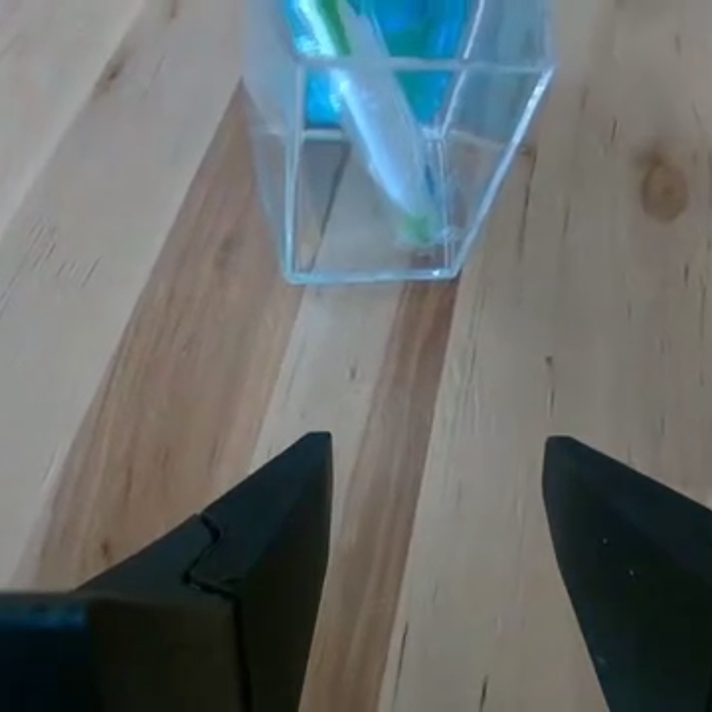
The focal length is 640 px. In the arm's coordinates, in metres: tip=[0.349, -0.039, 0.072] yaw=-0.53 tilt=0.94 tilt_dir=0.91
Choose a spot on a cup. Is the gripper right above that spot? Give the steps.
Cup: pixel (394, 137)
Going straight down, the gripper lands at: (377, 566)
Gap right in the image ≈ -0.005 m (as if seen from straight overhead; perspective puts the point's pixel right of the landing spot)
Gap up in the image ≈ 0.094 m
Image right, in the arm's axes = (cos(yaw), sin(yaw)) = (cos(-0.53), sin(-0.53)) = (0.863, -0.506)
Image up, in the arm's axes = (-sin(yaw), cos(yaw)) = (0.506, 0.863)
Move = gap right * image right + gap up * image up = -0.005 * (0.863, -0.506) + 0.094 * (0.506, 0.863) = (0.043, 0.084) m
Goal = tip + move = (0.349, -0.039) + (0.043, 0.084) = (0.392, 0.045) m
Length of the move = sqrt(0.043^2 + 0.084^2) = 0.094 m
Lined up (within 0.02 m)? 0.094 >= 0.02, so no
